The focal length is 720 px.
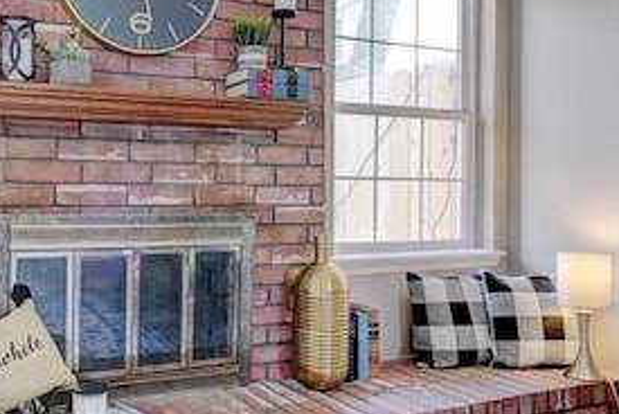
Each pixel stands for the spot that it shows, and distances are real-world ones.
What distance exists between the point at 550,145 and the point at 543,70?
0.33 meters

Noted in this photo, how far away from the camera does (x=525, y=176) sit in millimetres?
3503

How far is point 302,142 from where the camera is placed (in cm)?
287

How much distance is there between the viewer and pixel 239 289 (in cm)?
268

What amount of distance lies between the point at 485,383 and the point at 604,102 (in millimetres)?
1234

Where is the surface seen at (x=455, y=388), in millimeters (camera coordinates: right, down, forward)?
(515, 668, 2816)

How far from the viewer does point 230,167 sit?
8.79 feet

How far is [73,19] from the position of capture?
2.30 meters

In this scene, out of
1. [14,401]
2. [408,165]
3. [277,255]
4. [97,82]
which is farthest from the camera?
[408,165]

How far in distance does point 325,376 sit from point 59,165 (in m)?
1.22

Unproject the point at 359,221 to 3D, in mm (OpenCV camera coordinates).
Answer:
(194, 62, 3222)

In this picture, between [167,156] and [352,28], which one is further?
[352,28]

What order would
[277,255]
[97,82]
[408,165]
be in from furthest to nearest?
[408,165] → [277,255] → [97,82]

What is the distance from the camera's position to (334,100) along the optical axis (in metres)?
3.05

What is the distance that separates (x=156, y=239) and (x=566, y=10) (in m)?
2.05

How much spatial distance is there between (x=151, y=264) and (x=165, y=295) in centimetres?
13

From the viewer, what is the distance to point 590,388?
9.67 feet

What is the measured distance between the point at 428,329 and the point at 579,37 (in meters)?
1.38

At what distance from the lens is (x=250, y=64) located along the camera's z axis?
2.56 m

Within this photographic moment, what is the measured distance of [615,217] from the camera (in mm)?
3115

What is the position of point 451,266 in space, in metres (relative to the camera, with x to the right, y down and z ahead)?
(0.61, 0.27, 3.41)

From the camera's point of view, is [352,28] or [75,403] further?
[352,28]

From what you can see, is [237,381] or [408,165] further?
[408,165]
